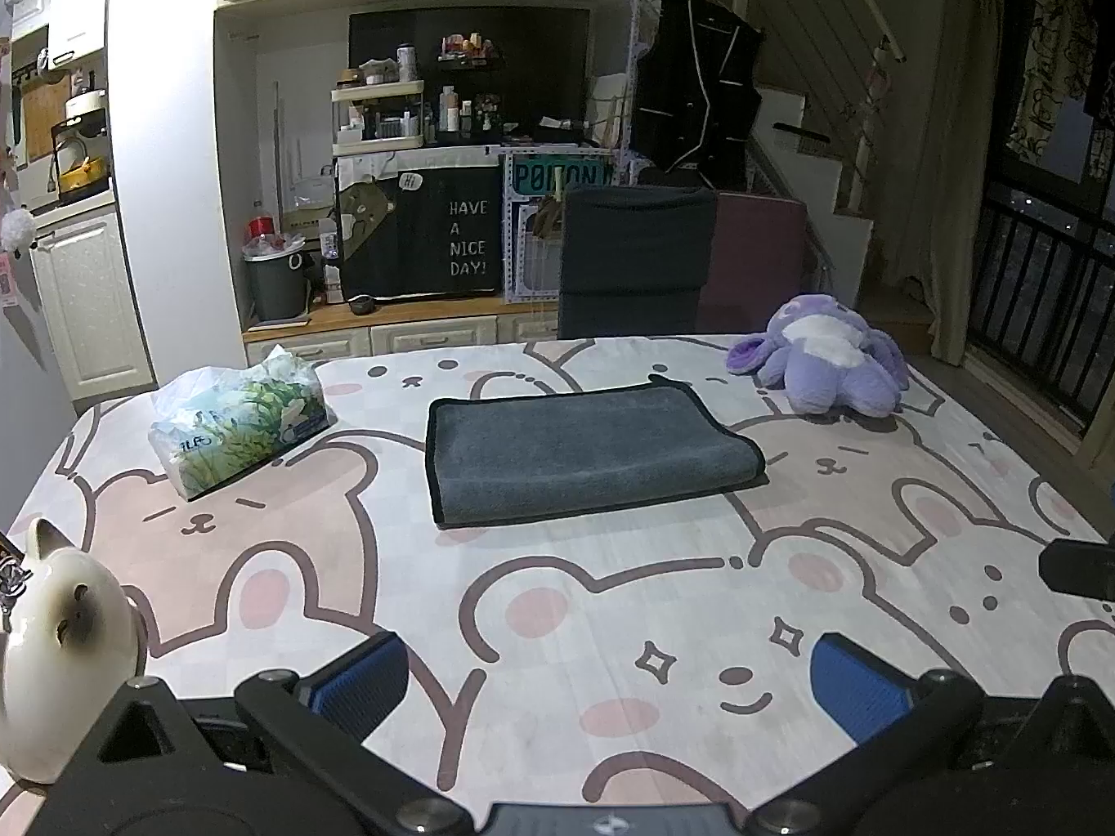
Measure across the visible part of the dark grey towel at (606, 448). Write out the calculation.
Actual size: about 30.4 cm
Opposite edges: (425, 467), (740, 435)
Size in the image = sqrt((740 - 425)^2 + (467 - 435)^2) = 317 px
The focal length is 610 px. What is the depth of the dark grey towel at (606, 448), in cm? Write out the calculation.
Depth = focal length * actual size / size in the image = 610 * 30.4 / 317 = 58.5 cm
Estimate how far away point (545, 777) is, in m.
0.328
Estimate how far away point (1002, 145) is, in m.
2.235
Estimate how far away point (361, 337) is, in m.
2.093
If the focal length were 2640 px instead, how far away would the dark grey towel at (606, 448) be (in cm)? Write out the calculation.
Depth = focal length * actual size / size in the image = 2640 * 30.4 / 317 = 253.2 cm
